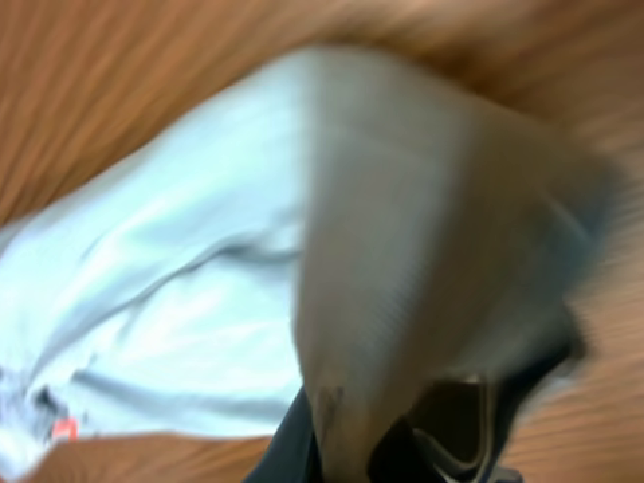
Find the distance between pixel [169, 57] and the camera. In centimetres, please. ~17cm
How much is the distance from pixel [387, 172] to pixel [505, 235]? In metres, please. ~0.05m
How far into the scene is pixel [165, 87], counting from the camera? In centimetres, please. ~18cm
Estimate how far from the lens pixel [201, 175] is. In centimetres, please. ~19cm
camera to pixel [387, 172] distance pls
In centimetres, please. ~17cm
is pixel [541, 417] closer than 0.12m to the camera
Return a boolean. false
